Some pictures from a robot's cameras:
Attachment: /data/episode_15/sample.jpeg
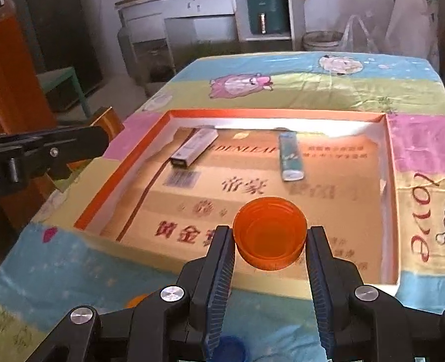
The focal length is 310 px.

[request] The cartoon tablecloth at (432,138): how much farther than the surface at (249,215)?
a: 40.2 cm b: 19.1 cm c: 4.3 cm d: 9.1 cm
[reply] b
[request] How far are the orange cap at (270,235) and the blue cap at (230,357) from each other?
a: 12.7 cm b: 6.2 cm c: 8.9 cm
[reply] a
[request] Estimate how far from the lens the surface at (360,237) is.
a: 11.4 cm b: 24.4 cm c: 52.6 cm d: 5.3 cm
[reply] b
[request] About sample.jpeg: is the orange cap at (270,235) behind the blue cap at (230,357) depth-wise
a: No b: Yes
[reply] a
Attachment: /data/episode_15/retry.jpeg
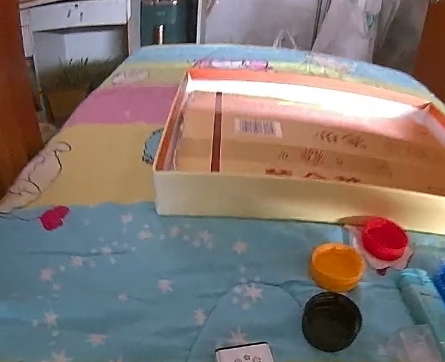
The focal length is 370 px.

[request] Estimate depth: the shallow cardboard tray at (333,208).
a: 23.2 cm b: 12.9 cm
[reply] a
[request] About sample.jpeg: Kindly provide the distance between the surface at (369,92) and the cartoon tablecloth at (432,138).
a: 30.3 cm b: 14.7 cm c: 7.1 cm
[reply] b
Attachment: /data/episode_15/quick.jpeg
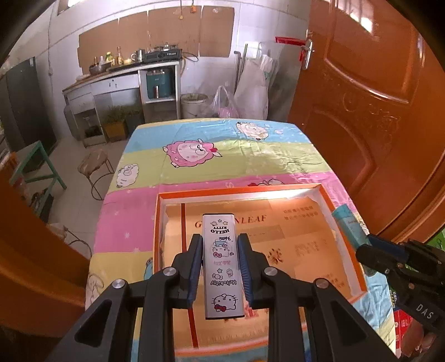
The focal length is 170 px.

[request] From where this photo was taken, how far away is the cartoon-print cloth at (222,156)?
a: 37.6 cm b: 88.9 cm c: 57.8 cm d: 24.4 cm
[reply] a
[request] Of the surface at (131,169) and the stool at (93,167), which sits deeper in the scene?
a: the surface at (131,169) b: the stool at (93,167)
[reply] b
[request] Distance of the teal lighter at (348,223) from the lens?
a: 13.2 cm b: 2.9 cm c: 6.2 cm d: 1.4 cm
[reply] a
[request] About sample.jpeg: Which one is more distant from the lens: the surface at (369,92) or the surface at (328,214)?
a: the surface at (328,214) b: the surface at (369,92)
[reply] b
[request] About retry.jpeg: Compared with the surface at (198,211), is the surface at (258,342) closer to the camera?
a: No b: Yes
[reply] b
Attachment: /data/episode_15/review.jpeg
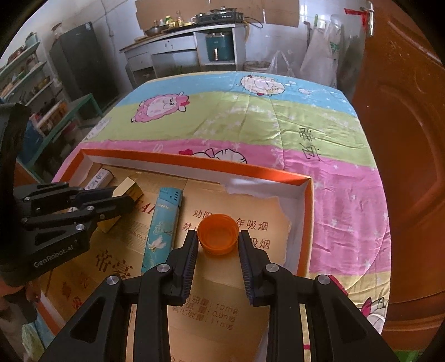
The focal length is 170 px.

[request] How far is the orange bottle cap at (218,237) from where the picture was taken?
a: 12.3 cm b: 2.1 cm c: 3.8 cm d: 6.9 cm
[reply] a
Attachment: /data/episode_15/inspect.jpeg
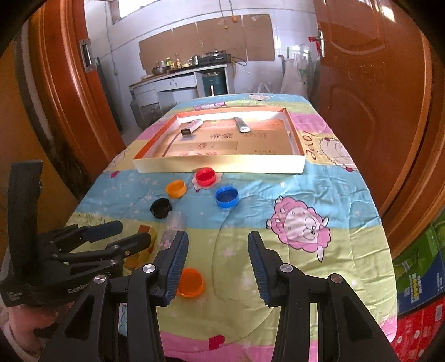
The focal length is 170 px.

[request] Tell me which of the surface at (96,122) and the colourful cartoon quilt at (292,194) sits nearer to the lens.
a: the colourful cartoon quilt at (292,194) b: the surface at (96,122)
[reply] a
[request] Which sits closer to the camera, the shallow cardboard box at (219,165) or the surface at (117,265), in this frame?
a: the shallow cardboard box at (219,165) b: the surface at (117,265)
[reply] b
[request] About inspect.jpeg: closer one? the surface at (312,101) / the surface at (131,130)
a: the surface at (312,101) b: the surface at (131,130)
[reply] a
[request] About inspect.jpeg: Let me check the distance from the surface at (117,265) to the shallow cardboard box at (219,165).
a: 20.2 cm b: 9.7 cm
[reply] a
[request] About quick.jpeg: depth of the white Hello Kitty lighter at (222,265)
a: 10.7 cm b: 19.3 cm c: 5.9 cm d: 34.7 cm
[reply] a
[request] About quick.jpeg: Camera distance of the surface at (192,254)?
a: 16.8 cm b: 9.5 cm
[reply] b
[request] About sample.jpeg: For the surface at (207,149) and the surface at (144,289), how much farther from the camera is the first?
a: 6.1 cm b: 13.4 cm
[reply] b
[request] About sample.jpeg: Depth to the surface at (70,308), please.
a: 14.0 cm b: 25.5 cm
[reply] b
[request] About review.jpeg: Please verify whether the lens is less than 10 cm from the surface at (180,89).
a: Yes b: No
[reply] b
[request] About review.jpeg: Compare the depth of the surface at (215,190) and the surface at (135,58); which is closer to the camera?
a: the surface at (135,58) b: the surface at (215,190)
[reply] b
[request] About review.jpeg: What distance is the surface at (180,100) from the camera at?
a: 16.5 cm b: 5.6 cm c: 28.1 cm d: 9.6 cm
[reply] c
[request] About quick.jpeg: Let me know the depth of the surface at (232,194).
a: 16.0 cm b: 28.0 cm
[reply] b
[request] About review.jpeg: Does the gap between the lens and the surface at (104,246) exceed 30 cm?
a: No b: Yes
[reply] a
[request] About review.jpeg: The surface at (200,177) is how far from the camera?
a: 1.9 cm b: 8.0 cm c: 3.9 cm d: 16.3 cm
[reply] d
